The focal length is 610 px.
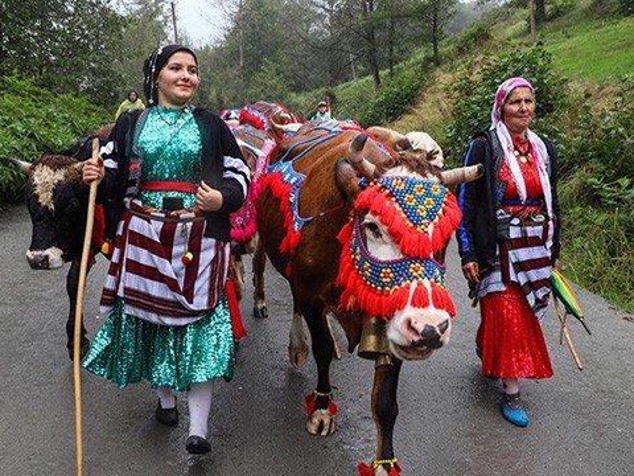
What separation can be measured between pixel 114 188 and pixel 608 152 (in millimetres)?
6702

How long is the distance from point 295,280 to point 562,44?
69.0 feet

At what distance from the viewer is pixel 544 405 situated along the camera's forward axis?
13.8ft

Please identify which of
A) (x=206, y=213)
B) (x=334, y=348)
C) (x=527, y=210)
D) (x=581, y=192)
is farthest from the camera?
(x=581, y=192)

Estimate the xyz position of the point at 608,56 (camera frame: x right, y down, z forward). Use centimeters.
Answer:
(686, -428, 1442)

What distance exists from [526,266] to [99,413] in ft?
9.48

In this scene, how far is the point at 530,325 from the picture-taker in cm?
399

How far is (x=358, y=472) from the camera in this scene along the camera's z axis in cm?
332

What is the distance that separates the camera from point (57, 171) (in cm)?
359

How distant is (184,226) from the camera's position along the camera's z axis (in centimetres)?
315

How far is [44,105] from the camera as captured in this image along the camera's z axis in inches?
535

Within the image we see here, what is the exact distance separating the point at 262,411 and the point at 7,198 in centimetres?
785

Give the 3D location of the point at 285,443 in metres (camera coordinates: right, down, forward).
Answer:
(-0.19, 1.22, 3.60)

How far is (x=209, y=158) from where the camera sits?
10.5 feet

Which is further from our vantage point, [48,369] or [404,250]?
[48,369]

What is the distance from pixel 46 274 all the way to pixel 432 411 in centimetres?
483

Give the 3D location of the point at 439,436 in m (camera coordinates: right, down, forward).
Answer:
(0.75, 1.22, 3.75)

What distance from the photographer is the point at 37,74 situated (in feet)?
57.9

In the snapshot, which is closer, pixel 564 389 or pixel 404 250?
pixel 404 250

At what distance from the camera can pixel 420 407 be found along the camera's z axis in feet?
13.5

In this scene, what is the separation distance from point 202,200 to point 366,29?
1262 inches

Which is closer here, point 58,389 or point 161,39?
point 58,389

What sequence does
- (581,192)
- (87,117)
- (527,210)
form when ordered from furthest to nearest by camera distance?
(87,117) → (581,192) → (527,210)
